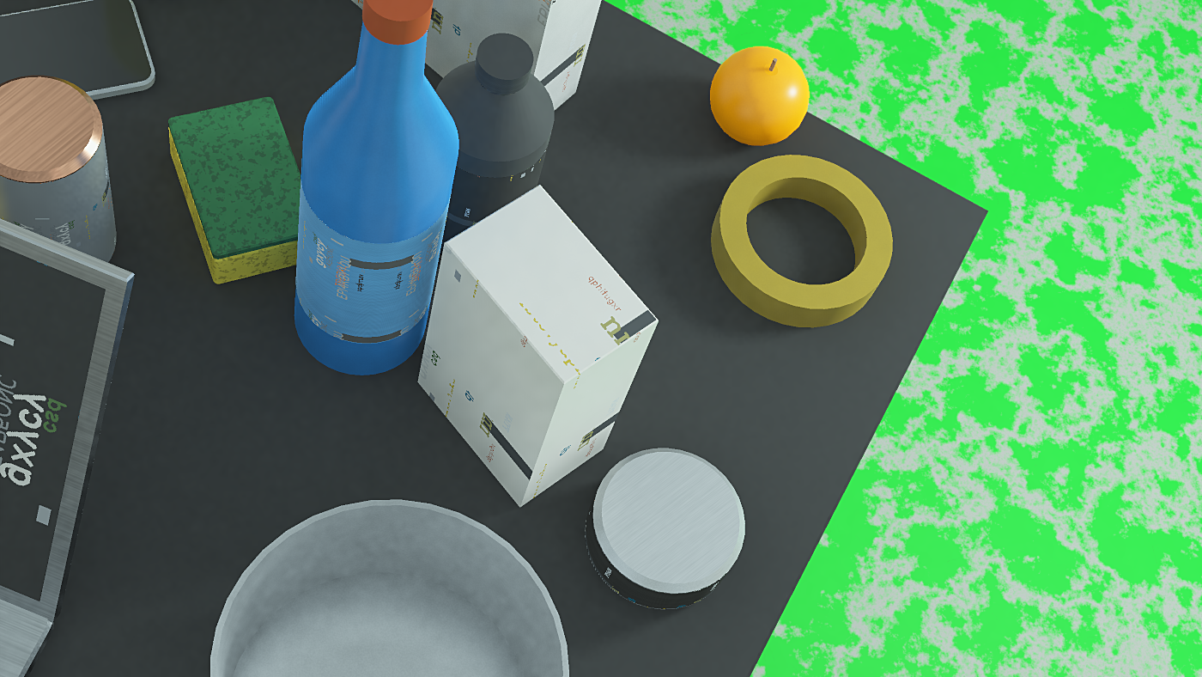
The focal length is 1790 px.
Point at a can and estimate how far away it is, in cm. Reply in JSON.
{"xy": [664, 528], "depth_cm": 97.4}
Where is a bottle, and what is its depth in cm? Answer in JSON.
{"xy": [373, 198], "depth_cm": 85.7}
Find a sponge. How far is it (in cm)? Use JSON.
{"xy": [239, 186], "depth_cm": 102.4}
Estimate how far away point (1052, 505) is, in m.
1.81
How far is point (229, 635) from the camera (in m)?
0.88
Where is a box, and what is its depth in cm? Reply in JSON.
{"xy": [531, 344], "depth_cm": 86.9}
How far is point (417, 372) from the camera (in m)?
1.03
